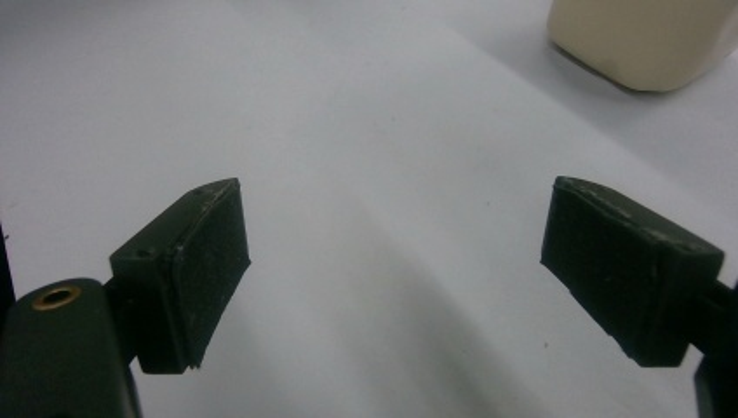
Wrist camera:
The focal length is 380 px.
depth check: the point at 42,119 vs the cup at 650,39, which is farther point at 42,119
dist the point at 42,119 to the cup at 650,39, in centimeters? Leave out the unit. 32.8
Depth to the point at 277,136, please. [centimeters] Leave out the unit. 20.0
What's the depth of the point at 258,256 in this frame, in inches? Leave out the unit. 6.4
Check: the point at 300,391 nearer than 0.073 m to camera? no
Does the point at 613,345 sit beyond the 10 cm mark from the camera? yes
